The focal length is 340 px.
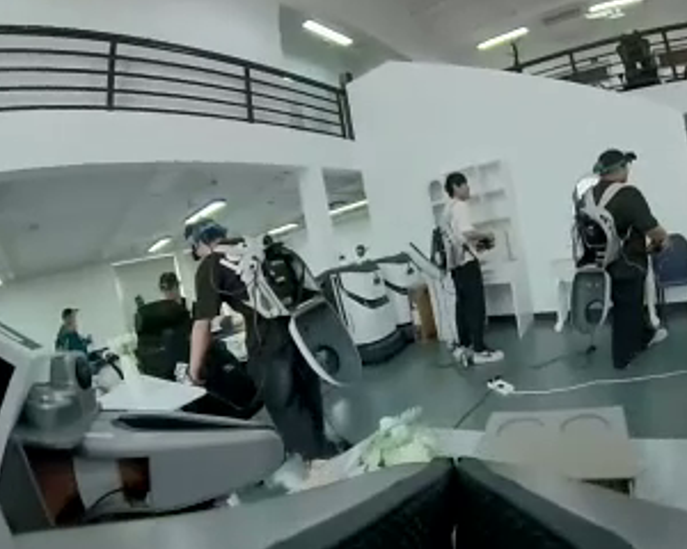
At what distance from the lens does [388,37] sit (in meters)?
5.562

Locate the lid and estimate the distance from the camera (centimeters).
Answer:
[559, 442], 43.1 centimeters

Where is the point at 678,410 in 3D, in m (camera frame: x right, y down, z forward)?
(1.764, 0.766, 1.205)

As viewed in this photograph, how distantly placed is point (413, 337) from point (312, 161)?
238.5cm

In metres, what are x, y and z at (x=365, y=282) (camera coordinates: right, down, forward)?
(0.212, 0.080, 3.491)

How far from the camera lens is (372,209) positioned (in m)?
4.552

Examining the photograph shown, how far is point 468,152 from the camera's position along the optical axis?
11.770 feet

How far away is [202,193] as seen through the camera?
4.982 meters

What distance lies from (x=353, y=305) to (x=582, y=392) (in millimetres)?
2244

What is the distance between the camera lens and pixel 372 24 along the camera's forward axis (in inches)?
209.84

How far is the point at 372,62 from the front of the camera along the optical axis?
656.5 centimetres

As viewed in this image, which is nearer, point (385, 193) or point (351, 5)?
point (385, 193)

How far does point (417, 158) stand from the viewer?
3998mm

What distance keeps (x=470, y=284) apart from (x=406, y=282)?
1.149 metres

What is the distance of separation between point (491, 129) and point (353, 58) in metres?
4.261

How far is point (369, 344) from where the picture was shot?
138.10 inches

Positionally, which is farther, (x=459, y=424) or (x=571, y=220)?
(x=571, y=220)

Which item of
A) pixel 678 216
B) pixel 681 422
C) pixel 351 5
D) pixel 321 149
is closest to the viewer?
pixel 681 422
